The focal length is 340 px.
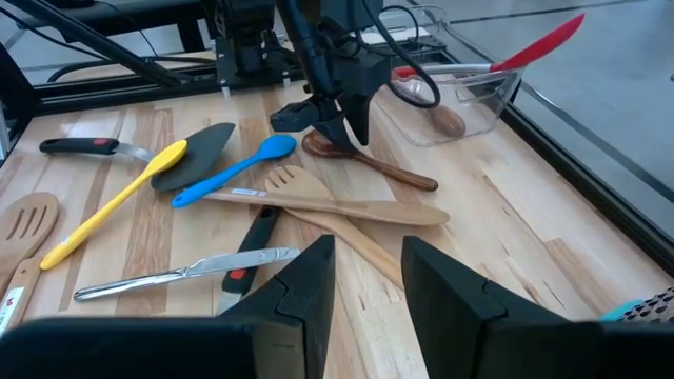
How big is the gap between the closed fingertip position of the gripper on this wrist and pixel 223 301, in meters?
0.243

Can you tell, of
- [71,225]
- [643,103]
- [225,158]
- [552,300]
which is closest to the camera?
[552,300]

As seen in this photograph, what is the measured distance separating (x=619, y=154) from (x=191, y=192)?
225.7 centimetres

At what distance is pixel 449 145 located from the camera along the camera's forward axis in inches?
19.44

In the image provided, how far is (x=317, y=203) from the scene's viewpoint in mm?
398

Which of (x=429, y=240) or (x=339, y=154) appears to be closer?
(x=429, y=240)

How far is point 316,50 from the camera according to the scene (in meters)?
0.379

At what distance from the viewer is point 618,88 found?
2339 millimetres

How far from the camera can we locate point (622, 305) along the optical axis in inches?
11.72

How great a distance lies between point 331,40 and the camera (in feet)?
1.252

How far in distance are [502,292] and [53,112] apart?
0.712 meters

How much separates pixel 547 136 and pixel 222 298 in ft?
1.535

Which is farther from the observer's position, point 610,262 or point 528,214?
point 528,214

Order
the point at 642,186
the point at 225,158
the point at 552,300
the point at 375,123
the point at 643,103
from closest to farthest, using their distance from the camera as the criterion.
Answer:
1. the point at 552,300
2. the point at 225,158
3. the point at 375,123
4. the point at 642,186
5. the point at 643,103

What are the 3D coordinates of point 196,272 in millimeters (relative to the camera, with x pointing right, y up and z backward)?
(-132, -77, -321)

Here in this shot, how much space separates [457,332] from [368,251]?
299mm

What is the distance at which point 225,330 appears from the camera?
35mm

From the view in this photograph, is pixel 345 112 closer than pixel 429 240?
No

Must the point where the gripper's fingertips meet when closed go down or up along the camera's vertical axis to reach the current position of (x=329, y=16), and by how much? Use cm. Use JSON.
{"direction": "up", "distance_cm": 17.4}

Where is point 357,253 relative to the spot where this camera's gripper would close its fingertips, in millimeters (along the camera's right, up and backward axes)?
(11, -48, -257)

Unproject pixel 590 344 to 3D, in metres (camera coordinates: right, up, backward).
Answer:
(0.027, -0.016, -0.036)

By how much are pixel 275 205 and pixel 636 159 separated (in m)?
2.192

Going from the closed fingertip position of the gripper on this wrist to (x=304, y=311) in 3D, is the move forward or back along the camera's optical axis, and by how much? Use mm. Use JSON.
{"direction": "back", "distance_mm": 48}

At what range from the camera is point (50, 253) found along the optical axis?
1.157 feet

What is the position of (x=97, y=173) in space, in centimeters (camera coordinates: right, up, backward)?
(-32.1, 2.3, -45.5)

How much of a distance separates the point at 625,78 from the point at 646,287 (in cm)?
288.0

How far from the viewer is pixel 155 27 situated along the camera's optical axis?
0.799 m
